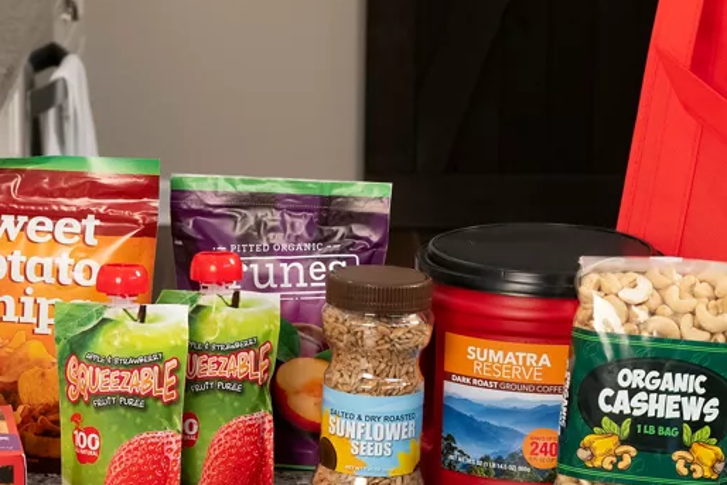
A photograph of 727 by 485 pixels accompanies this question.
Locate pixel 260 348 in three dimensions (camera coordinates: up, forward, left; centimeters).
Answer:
(-6, 107, 6)

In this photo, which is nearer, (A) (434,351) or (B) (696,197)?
(A) (434,351)

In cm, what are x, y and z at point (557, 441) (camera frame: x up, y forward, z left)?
(-12, 109, -11)

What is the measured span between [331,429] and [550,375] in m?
0.13

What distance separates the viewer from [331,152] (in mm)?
4820

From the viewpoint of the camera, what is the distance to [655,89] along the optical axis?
51.6 inches

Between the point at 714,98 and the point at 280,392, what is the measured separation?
14.0 inches

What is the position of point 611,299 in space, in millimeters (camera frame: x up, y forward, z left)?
(-32, 1041, -139)

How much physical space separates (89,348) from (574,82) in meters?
3.94

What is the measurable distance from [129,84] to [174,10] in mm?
226

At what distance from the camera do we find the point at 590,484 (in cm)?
105

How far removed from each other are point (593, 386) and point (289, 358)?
0.65 ft

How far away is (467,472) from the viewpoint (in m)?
1.11

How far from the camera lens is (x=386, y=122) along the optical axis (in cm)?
479

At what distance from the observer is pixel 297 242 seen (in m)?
1.14

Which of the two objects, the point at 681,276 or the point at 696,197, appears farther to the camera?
the point at 696,197

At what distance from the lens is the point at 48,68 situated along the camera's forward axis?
2968 mm

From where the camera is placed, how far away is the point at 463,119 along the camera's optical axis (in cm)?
485

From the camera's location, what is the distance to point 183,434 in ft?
3.52

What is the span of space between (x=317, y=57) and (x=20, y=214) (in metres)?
3.68
